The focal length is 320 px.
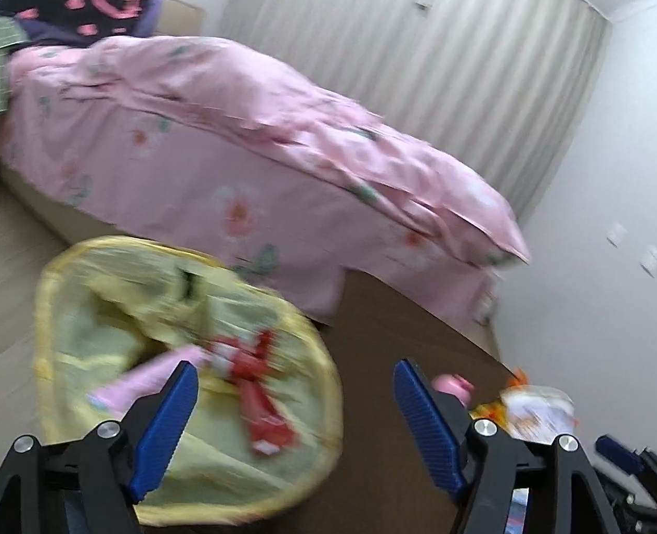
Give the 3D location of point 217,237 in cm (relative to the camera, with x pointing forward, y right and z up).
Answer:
(61.6, -22.2, 6.1)

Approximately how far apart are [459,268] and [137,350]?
1.610 feet

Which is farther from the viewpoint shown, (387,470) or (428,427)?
(387,470)

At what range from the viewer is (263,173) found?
1.790 ft

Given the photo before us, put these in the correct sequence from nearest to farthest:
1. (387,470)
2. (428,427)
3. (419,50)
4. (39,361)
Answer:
1. (428,427)
2. (39,361)
3. (387,470)
4. (419,50)

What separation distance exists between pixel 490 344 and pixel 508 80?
1788mm

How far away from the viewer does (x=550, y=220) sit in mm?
1660

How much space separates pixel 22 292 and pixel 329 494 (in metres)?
1.012

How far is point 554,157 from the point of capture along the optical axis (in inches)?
71.04

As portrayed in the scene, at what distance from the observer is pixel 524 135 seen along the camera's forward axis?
1.829 m

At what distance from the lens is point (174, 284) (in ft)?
0.882

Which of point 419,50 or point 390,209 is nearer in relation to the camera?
point 390,209

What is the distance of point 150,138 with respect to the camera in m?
0.573

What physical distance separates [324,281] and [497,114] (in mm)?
2065

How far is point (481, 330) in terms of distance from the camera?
1.770 meters

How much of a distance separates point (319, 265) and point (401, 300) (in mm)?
185

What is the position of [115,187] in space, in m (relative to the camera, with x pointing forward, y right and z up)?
(0.642, -0.517, 0.205)

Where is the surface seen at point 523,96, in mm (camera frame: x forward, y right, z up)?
(1722, 1413, 1216)

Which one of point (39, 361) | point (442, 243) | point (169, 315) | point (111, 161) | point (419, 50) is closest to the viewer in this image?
point (39, 361)

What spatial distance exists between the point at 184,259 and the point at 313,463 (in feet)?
0.715

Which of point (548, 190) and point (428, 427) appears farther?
point (548, 190)

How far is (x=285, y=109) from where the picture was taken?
50.7cm

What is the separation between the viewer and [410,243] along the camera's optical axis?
52.8cm
